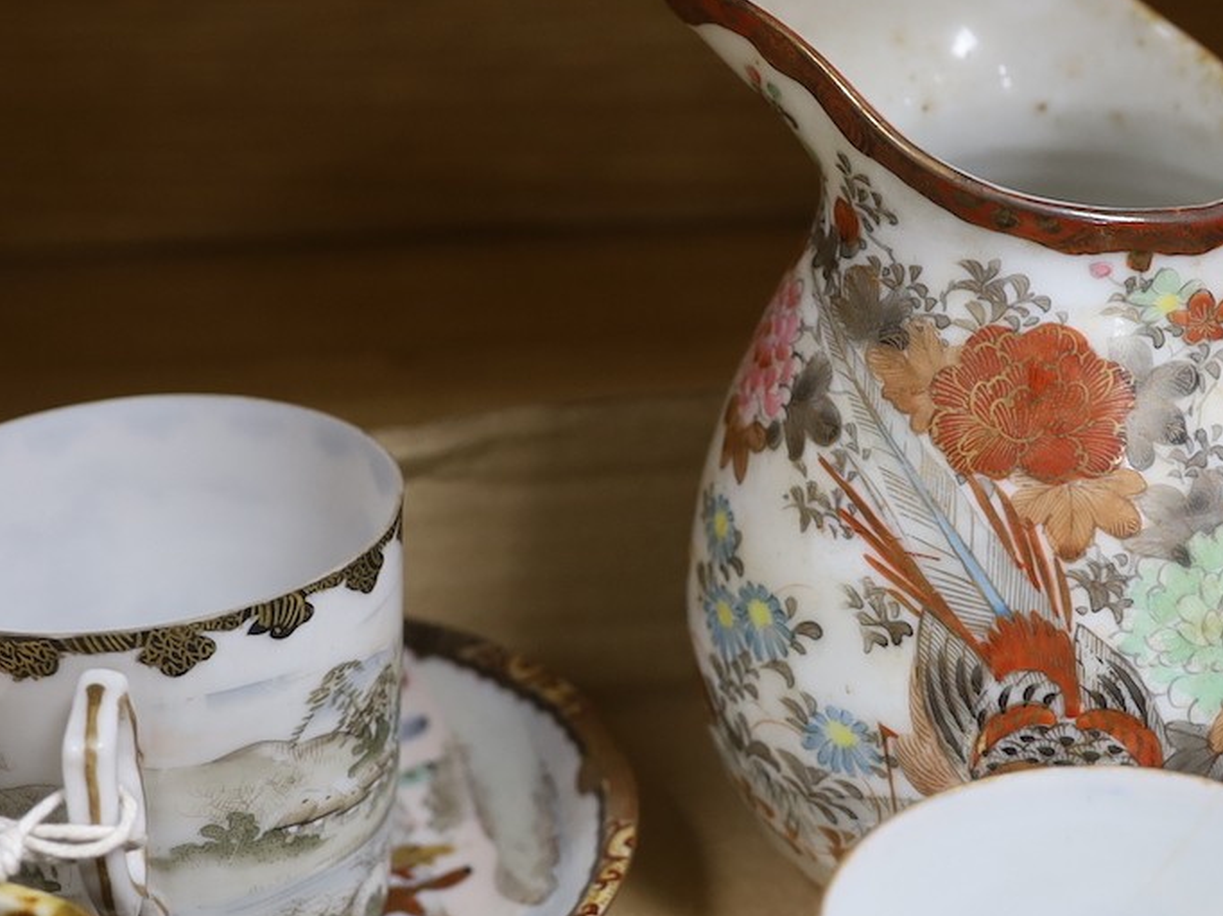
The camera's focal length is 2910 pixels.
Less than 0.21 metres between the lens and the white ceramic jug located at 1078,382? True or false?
false
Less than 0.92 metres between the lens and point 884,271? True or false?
true
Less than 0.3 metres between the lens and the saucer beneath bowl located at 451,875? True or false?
false
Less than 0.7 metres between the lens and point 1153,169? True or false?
true
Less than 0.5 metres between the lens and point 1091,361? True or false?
true
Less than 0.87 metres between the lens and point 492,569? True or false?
true
